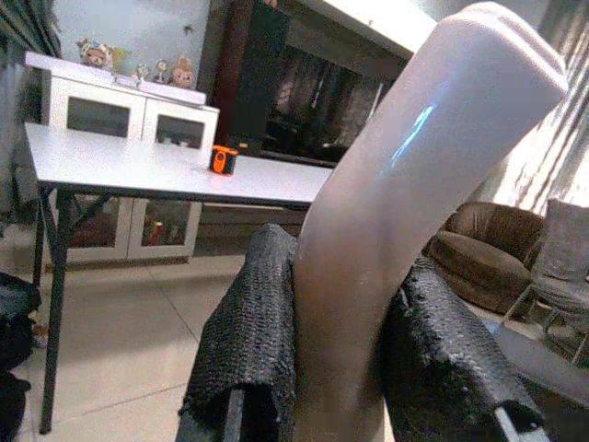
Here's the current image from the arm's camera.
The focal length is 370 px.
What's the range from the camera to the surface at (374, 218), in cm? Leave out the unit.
6.4
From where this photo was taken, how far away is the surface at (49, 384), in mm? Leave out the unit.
869
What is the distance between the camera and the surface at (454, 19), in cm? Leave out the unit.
6.4
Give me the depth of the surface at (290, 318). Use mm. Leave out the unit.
64
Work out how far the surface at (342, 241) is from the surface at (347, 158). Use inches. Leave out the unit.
0.6
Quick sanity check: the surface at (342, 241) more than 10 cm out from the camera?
No
